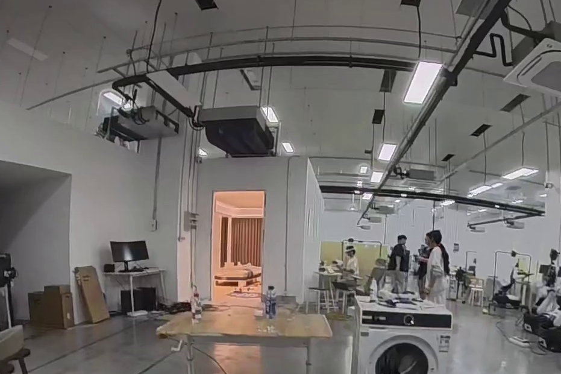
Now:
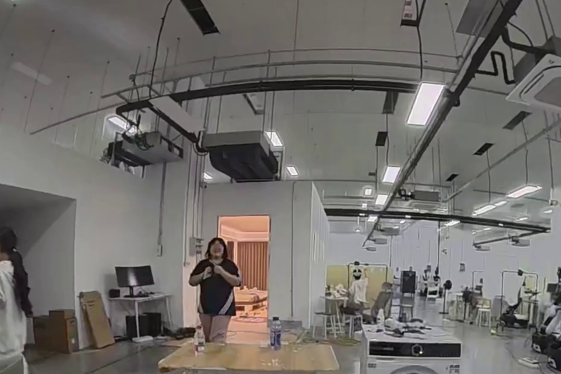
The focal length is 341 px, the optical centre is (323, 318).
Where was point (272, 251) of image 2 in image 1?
[266, 227]
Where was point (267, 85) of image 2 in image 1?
[264, 61]
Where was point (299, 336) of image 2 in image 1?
[293, 311]
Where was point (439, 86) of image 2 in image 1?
[437, 65]
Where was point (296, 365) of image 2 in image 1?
[291, 332]
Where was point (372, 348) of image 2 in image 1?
[365, 318]
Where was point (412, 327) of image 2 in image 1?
[404, 298]
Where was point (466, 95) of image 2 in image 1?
[464, 75]
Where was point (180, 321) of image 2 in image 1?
[175, 296]
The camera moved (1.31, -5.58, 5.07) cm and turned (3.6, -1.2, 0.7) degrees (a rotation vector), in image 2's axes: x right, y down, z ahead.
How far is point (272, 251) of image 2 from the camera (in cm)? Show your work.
Match in image 1: (266, 227)
Lens distortion: small
Corrected for the turn = (266, 227) rotated by (-3.6, 1.2, -0.7) degrees = (273, 251)
Shift in x = 273 - 272 = 1 px, too small to triangulate
Depth by eye ≈ 672.3 cm
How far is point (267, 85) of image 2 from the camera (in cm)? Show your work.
Match in image 1: (264, 61)
Lens distortion: too large to triangulate
Depth by eye ≈ 374.9 cm
